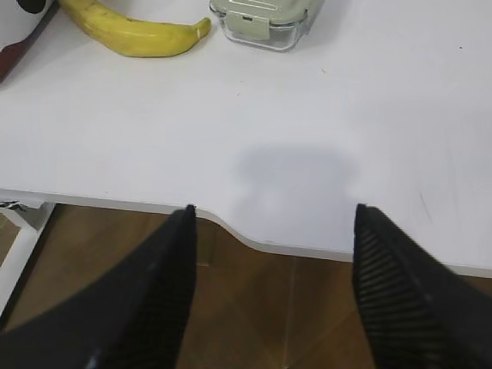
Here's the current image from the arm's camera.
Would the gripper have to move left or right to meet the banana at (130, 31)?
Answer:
left
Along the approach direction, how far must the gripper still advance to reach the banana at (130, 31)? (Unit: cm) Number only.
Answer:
35.1
